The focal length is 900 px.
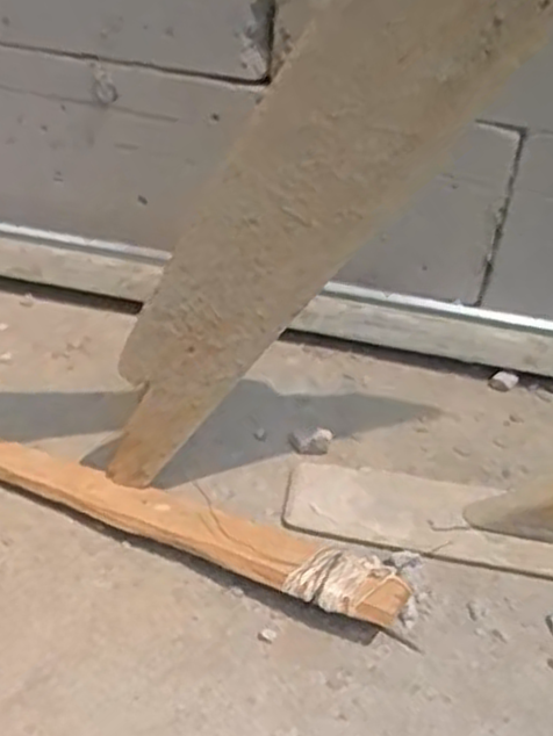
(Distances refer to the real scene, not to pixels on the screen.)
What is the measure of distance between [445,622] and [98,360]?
1.395 feet

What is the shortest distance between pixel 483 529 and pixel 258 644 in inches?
8.26

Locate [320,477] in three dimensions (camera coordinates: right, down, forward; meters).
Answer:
(0.037, 0.094, 0.752)

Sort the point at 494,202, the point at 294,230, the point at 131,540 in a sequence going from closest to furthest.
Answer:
1. the point at 294,230
2. the point at 131,540
3. the point at 494,202

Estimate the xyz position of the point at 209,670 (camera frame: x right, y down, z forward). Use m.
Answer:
(-0.045, 0.206, 0.598)

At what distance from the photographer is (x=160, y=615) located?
631mm

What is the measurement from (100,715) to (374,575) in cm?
20.9

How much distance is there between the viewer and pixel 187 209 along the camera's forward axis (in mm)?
1002

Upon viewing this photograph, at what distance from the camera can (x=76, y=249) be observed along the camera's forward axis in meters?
0.927

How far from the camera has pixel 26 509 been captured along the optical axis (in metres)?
0.710

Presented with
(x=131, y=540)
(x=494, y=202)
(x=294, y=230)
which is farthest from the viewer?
(x=494, y=202)

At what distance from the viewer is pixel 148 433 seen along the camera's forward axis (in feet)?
2.258

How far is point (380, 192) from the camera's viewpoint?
549 millimetres

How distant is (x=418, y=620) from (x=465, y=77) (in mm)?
367

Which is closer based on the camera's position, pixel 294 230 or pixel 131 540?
pixel 294 230

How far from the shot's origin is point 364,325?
2.969 feet

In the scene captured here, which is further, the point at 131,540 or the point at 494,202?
the point at 494,202

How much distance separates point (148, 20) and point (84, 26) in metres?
0.064

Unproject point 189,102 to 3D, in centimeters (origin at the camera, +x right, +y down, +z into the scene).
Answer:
(-8.5, -26.2, 93.7)

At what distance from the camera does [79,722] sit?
559 mm

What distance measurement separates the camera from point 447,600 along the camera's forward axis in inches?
26.00

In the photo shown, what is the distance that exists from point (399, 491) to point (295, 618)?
0.157 metres
